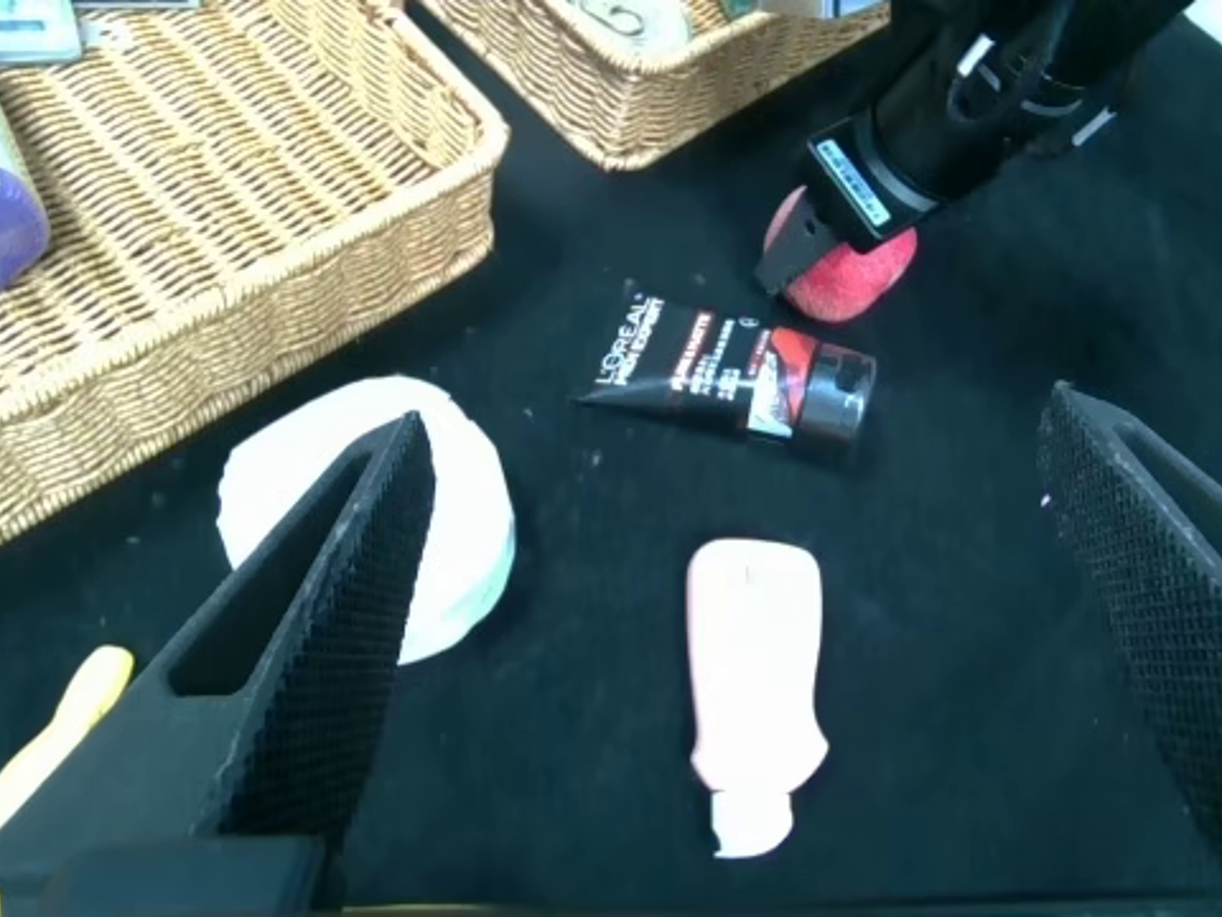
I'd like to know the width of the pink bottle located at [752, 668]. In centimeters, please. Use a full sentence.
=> The pink bottle located at [752, 668] has a width of 4.7 cm.
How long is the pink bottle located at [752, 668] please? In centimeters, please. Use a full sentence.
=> In real life, the pink bottle located at [752, 668] is about 11.3 cm long.
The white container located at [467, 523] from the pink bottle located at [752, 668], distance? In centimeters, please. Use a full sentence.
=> The pink bottle located at [752, 668] lies at a distance from the white container located at [467, 523] of about 11.8 cm.
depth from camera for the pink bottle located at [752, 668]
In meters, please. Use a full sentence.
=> From where the picture was taken, the pink bottle located at [752, 668] is about 0.307 m away.
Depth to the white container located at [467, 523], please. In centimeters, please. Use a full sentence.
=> The z-distance from the camera to the white container located at [467, 523] is 29.8 cm.
